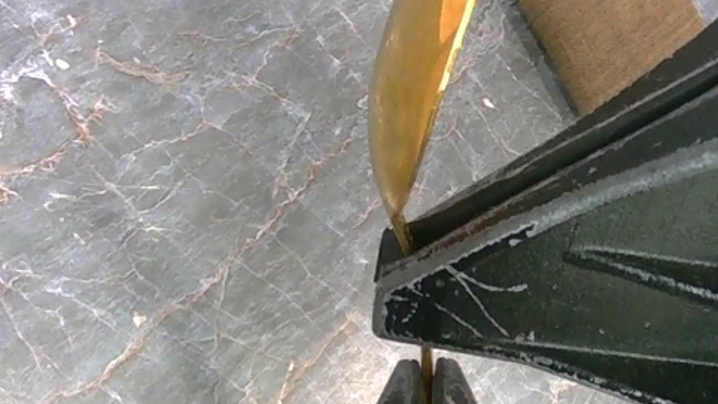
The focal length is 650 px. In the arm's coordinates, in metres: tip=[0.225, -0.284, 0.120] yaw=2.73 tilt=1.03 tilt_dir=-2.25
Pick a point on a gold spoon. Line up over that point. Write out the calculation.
Gold spoon: at (429, 55)
Spot straight below the gripper: (315, 368)
Gap right in the picture ≈ -0.021 m, after correcting for the viewing angle (in raw pixels, the point is right of the landing spot)
Gap up in the picture ≈ 0.052 m
Picture right, in the arm's axes = (cos(yaw), sin(yaw)) = (cos(2.73), sin(2.73)) = (-0.916, 0.400)
Picture up, in the arm's axes = (-sin(yaw), cos(yaw)) = (-0.400, -0.916)
Move = gap right · picture right + gap up · picture up = -0.021 · (-0.916, 0.400) + 0.052 · (-0.400, -0.916) = (-0.002, -0.056) m
Goal = tip + move = (0.225, -0.284) + (-0.002, -0.056) = (0.223, -0.340) m
Length of the move = √((-0.002)² + (-0.056)²) = 0.056 m
Lined up already (within 0.02 m)? 0.056 ≥ 0.02, so no
